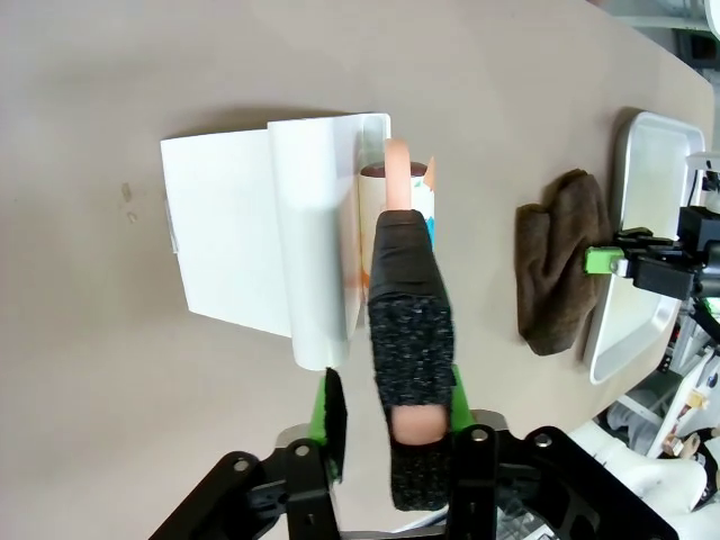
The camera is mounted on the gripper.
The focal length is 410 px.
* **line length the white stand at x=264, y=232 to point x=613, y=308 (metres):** 0.508
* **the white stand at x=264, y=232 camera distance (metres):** 0.180
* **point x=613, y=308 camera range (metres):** 0.500
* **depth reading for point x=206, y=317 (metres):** 0.242
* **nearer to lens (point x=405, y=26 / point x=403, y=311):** point x=403, y=311
